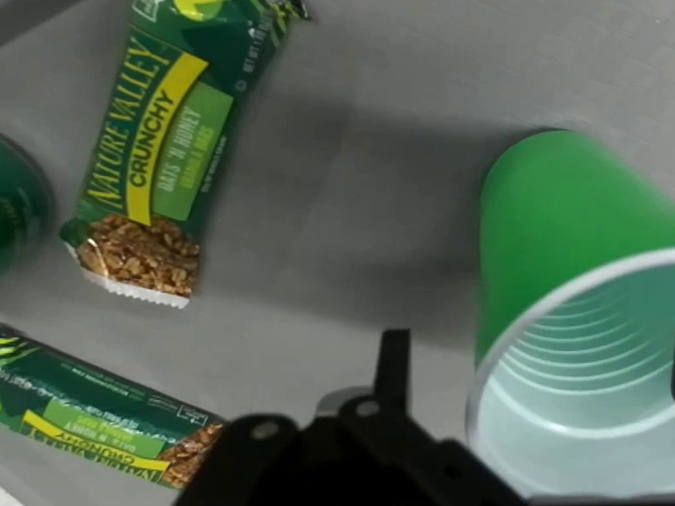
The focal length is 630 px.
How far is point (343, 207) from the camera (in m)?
0.26
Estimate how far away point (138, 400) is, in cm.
29.8
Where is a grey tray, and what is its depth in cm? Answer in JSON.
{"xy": [421, 75], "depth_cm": 22.7}
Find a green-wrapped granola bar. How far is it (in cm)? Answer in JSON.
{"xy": [82, 410], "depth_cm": 28.3}
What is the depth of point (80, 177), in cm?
24.7
